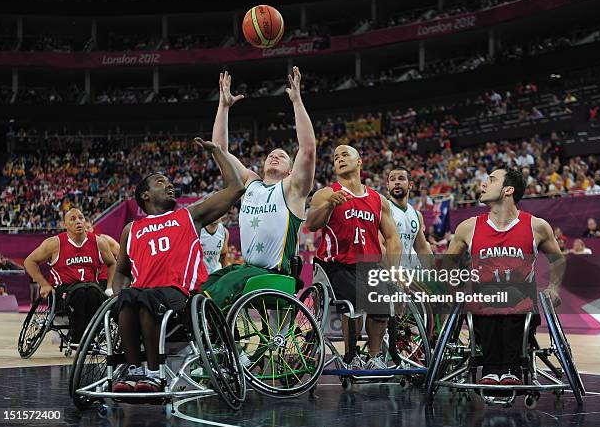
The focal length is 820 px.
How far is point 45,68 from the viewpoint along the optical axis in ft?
127

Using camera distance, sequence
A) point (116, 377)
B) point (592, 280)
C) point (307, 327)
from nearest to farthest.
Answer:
point (116, 377) < point (307, 327) < point (592, 280)

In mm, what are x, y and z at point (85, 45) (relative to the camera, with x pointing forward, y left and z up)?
(41118, 10793, 8453)

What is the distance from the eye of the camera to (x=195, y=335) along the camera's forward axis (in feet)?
16.6

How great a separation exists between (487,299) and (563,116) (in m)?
19.4

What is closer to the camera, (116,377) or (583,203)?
(116,377)

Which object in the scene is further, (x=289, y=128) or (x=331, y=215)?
(x=289, y=128)

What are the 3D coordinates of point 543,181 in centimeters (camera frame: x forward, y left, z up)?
(1977, -589, 77)

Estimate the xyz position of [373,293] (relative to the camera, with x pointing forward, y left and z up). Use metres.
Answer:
(7.03, -0.63, -0.69)

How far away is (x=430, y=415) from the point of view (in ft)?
18.2

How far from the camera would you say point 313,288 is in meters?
6.95

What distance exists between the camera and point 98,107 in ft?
124

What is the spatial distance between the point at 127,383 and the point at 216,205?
1355mm

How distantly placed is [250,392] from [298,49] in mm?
30939

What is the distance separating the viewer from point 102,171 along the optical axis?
33.7 meters

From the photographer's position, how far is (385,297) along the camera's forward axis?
701cm

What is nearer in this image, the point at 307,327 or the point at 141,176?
the point at 307,327

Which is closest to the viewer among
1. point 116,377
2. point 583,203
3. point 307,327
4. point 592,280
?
point 116,377

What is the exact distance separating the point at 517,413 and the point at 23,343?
663 centimetres

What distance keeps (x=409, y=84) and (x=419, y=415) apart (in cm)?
2847

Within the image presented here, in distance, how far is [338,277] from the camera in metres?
7.13

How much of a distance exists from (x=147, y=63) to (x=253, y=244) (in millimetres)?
33234

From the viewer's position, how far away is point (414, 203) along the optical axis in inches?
791
